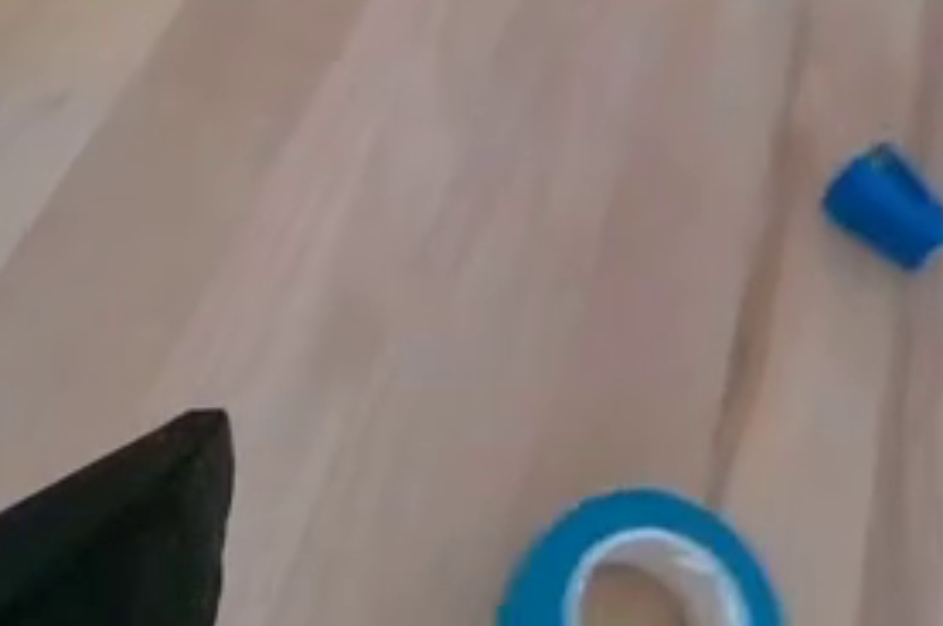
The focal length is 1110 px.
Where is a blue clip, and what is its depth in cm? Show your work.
Pixel: (880, 202)
Edge pixels: (847, 166), (934, 253)
Size in the image = √((934 - 847)² + (253 - 166)²) = 123 px
True size ≈ 3.8 cm
Depth = focal length × true size / size in the image = 1110 × 3.8 / 123 = 34.3 cm
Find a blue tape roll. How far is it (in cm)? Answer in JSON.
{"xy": [645, 529], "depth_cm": 25.2}
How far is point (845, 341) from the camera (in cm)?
32.7
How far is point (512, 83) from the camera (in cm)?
34.3
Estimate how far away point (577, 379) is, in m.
0.29
